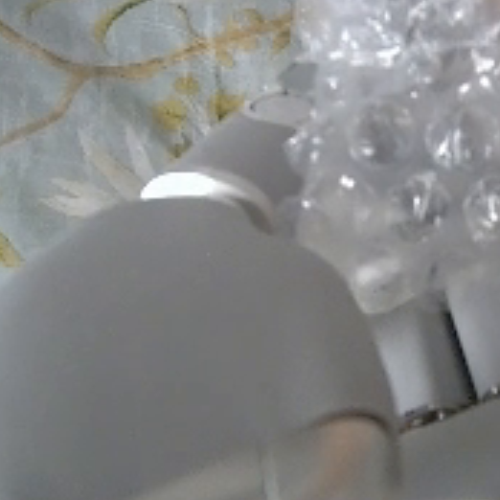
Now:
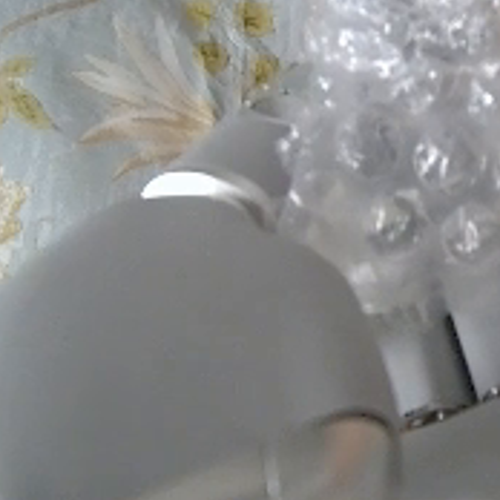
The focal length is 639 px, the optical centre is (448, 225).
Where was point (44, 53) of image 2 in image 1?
[8, 183]
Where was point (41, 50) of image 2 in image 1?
[4, 181]
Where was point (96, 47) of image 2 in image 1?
[63, 169]
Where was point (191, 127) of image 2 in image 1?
hidden
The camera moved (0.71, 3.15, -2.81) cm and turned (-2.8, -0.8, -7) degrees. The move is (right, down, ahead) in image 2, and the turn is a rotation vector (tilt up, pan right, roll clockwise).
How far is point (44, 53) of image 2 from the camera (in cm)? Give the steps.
In image 1: (8, 183)
Lens distortion: small, but non-square pixels can throw off triangulation
Estimated depth: about 45.4 cm
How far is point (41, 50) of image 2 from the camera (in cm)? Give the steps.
In image 1: (4, 181)
Lens distortion: small, but non-square pixels can throw off triangulation
Estimated depth: about 45.4 cm
